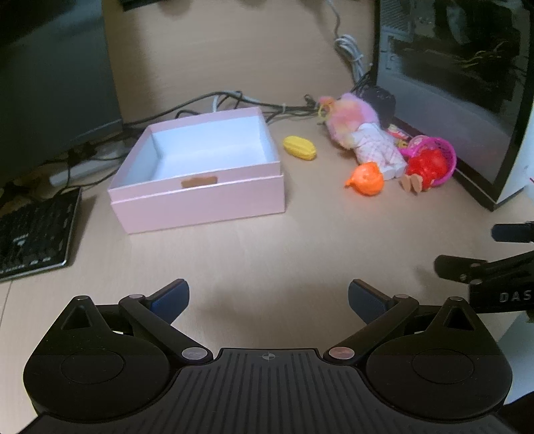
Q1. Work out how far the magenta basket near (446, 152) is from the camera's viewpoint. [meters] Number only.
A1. 0.302

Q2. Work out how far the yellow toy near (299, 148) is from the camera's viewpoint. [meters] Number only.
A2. 0.371

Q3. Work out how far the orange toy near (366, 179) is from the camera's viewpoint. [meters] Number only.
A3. 0.295

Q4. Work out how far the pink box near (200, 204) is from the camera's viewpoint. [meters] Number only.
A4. 0.262

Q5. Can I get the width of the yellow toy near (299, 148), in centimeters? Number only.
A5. 3.3

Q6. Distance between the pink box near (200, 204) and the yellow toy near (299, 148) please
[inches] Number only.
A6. 7.4

